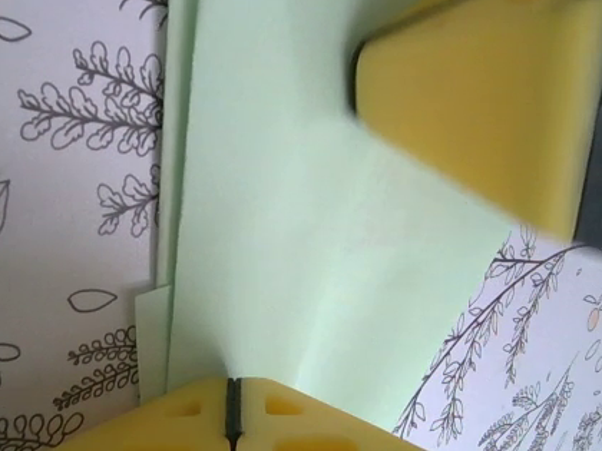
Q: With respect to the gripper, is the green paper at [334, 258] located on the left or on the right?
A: Right
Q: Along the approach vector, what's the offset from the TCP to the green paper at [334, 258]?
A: ~0.9 in
